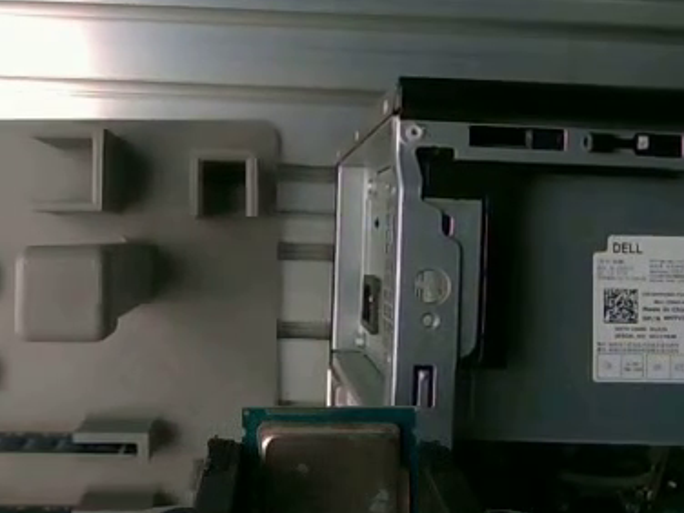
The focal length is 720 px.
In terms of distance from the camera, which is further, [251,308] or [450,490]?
[251,308]

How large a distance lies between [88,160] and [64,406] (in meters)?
0.123

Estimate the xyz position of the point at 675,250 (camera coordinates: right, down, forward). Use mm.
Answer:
(97, -2, 220)

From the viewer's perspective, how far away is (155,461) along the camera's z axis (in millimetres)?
358

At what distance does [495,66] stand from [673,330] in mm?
196

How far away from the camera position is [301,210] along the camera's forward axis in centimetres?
36.7

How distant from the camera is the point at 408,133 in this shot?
20.0cm

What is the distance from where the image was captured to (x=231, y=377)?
1.184ft

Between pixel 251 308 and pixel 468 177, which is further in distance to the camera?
pixel 251 308

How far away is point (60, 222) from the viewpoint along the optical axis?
1.140 ft

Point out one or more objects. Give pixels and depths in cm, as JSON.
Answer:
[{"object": "grey tray", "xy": [206, 350], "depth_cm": 35.9}, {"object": "whole cpu", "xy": [328, 495], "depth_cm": 15.5}]

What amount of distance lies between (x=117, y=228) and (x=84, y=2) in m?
0.119

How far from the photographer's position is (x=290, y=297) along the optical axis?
1.207 feet

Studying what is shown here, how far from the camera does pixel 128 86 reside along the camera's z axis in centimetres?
35.6

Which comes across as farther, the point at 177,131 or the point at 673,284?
the point at 177,131

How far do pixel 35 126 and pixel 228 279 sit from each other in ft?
0.407

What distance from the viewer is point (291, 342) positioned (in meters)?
0.368

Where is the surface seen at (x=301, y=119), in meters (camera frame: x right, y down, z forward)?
(-0.021, -0.071, 0.366)
